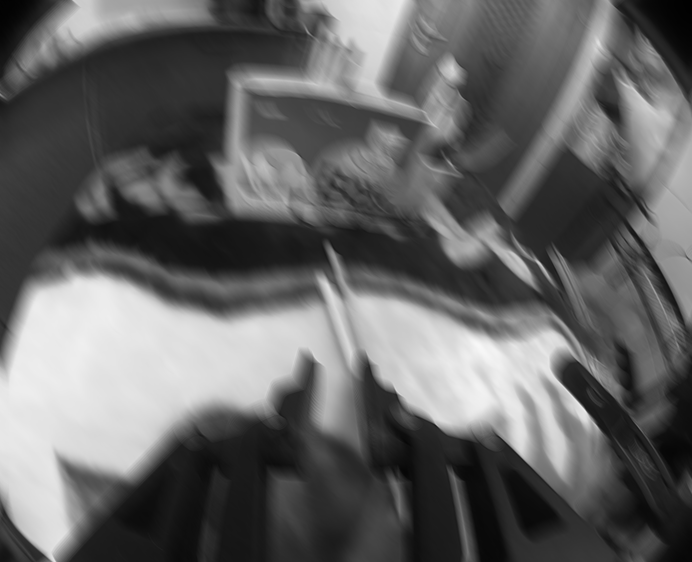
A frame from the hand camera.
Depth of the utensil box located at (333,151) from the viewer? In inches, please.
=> 6.3 inches
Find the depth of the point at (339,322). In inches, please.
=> 6.2 inches
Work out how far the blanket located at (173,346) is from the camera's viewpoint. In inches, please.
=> 5.0 inches
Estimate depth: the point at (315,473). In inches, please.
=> 4.3 inches
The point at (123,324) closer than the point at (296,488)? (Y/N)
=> N
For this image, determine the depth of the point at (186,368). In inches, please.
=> 4.8 inches
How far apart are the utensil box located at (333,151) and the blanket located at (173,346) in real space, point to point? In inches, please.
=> 6.2 inches
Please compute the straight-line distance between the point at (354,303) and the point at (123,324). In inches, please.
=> 5.9 inches
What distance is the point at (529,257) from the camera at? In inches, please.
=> 11.5 inches
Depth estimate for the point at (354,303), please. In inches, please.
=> 6.8 inches
